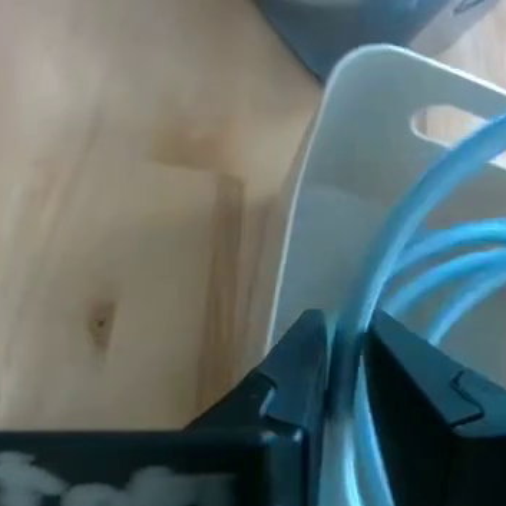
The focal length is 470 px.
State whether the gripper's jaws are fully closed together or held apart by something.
Held apart by something
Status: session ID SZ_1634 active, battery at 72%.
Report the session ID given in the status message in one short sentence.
The session ID is SZ_1634.
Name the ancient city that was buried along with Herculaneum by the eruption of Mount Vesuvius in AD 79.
Pompeii
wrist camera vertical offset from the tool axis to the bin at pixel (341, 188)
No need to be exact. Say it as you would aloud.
up one centimetre
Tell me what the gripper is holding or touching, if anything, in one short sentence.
The gripper is holding a light blue cable or tube between its jaws.
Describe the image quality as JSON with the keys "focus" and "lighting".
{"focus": "slightly blurry", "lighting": "bright enough to see clearly"}
